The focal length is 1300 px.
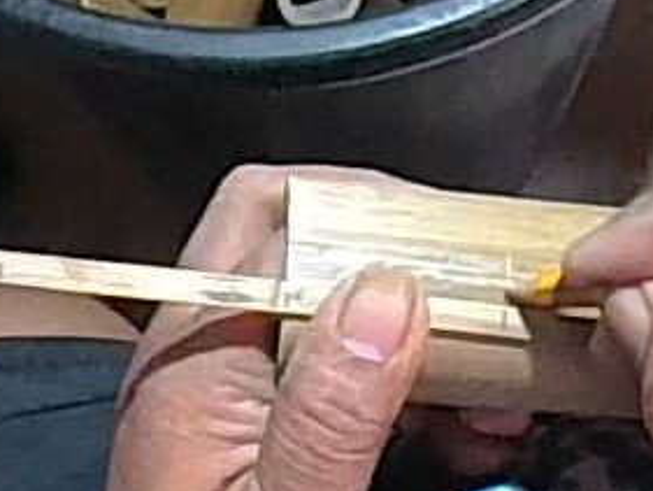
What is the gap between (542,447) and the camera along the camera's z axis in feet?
1.026

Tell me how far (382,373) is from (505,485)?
0.062 m

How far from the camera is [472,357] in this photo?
0.905 ft

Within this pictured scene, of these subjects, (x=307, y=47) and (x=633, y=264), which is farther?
(x=307, y=47)

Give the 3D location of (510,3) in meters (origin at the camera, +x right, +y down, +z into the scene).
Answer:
(0.077, -0.102, 0.542)

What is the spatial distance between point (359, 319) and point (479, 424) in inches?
2.56

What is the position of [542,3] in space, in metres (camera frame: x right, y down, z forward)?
(0.093, -0.104, 0.552)

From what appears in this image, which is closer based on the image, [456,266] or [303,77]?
[456,266]

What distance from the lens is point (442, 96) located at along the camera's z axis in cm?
71.0

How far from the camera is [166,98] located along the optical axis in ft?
2.350

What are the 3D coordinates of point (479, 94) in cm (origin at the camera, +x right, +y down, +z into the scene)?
(8.4, -8.3, 71.1)

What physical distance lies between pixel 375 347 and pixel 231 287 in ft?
0.105

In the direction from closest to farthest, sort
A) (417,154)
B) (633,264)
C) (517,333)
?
(633,264) < (517,333) < (417,154)

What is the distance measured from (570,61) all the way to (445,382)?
1.643ft

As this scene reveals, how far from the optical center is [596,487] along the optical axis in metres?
0.291

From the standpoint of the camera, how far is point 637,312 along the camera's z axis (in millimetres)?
237

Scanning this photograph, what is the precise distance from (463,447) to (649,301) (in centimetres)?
9.0

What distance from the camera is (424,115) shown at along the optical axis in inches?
28.09

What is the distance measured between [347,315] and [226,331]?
3.1cm

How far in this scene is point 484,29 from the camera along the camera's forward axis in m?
0.545

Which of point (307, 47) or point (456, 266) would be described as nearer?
point (456, 266)

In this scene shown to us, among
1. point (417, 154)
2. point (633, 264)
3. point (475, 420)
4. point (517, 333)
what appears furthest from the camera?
point (417, 154)

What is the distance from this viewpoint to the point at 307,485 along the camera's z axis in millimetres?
260
